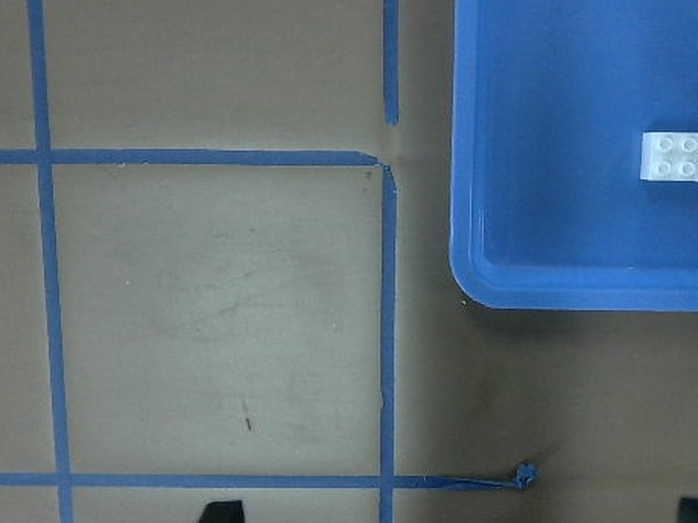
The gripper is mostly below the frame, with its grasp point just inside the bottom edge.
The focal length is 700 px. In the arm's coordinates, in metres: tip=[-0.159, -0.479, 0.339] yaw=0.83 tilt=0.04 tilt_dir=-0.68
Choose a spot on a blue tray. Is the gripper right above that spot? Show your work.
Blue tray: at (621, 15)
Going straight down, the gripper lands at: (426, 263)
Error right in the image ≈ 0.132 m
Error up in the image ≈ 0.171 m
Image right, in the arm's axes = (cos(yaw), sin(yaw)) = (cos(0.83), sin(0.83)) = (0.675, 0.738)
Image up, in the arm's axes = (-sin(yaw), cos(yaw)) = (-0.738, 0.675)
Move = error right × image right + error up × image up = 0.132 × (0.675, 0.738) + 0.171 × (-0.738, 0.675) = (-0.037, 0.213) m
New position = tip + move = (-0.159, -0.479) + (-0.037, 0.213) = (-0.196, -0.266) m
Distance to move = √((-0.037)² + 0.213²) = 0.216 m
Lined up (within 0.02 m)? 0.216 ≥ 0.02, so no
